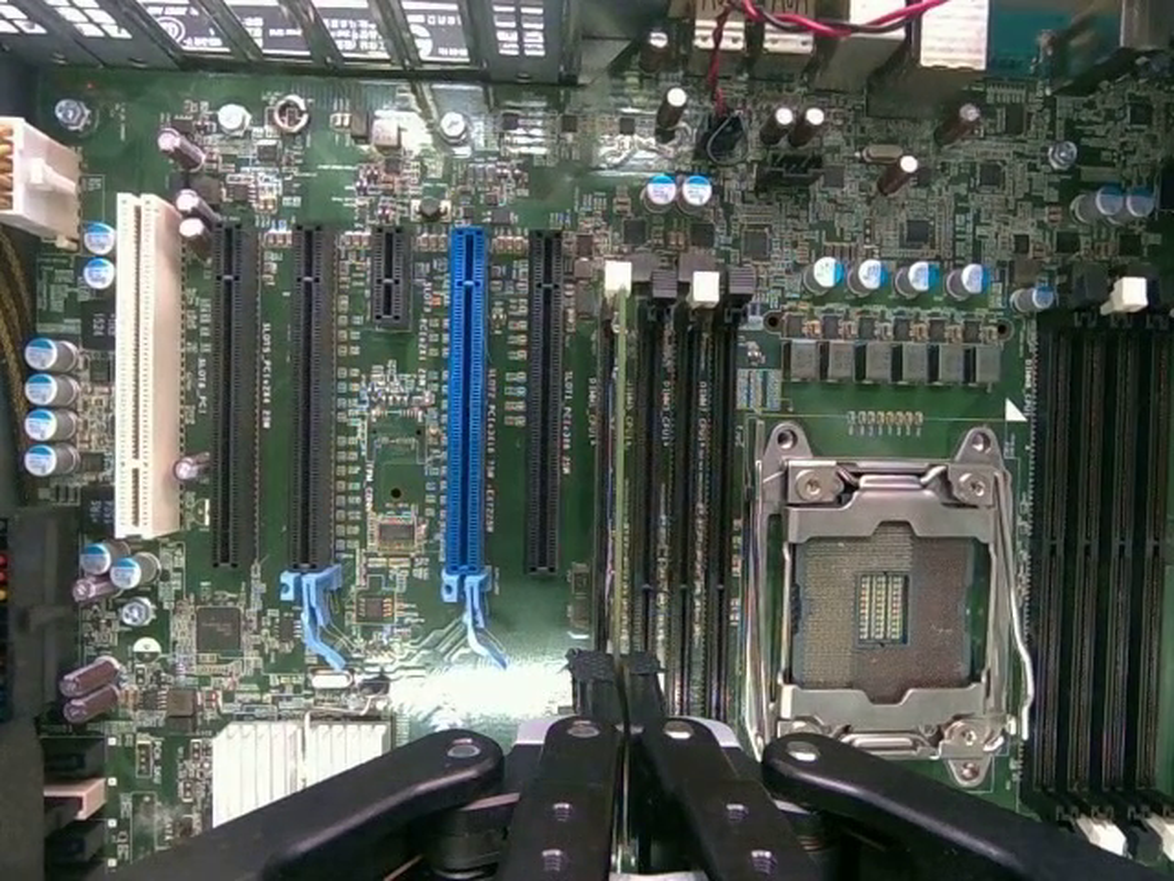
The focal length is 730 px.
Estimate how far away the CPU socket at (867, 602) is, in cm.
20.9
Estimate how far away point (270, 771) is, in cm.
18.7
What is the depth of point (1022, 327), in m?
0.204
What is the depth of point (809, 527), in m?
0.195
